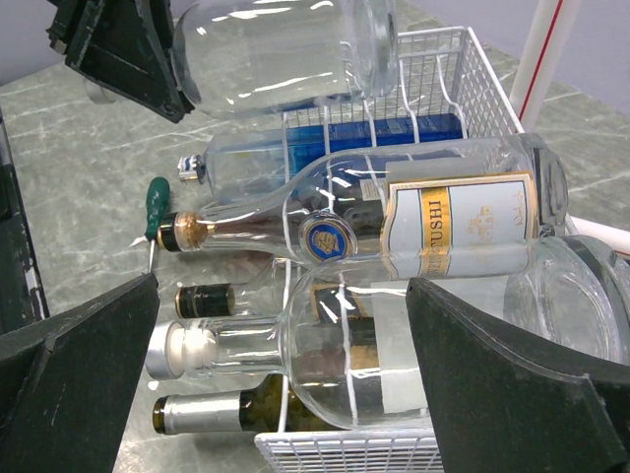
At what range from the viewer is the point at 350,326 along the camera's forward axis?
0.216 meters

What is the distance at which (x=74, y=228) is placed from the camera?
51.2cm

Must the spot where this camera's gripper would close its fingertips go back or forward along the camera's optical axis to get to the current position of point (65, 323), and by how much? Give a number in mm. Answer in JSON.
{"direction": "back", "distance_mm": 52}

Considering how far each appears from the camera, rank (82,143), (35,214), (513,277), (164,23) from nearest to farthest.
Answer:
(513,277), (164,23), (35,214), (82,143)

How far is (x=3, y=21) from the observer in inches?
27.74

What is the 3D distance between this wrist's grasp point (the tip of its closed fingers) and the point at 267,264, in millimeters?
307

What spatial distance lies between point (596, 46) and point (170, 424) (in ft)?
2.092

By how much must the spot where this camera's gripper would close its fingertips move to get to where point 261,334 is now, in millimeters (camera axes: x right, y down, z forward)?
(-17, 35, 80)

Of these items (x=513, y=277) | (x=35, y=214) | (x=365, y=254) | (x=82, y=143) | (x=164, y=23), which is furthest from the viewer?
(x=82, y=143)

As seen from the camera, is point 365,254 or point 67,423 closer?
point 67,423

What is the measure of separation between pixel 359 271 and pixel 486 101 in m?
0.241

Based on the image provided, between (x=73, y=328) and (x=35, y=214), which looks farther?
(x=35, y=214)

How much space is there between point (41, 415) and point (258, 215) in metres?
0.215

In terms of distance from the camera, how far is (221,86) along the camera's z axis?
317mm

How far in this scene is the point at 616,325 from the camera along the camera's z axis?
0.623 ft

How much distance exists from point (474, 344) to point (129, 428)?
0.363m

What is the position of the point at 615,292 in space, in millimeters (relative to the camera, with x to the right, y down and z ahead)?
(134, 25, 195)

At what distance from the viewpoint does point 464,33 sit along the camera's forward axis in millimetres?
423

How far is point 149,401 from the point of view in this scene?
376mm

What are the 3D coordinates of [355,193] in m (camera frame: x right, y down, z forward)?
(0.025, -0.026, 0.262)

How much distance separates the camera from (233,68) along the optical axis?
0.313 metres

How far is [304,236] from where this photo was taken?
26.4 cm

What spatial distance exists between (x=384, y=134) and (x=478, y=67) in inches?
4.11

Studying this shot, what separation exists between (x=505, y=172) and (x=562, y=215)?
0.039 m

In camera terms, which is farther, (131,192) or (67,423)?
(131,192)

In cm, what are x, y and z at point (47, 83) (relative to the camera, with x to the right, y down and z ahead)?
(-47.2, -27.0, 72.6)

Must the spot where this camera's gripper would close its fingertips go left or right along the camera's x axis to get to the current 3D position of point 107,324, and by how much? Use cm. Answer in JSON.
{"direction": "left", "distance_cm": 4.2}
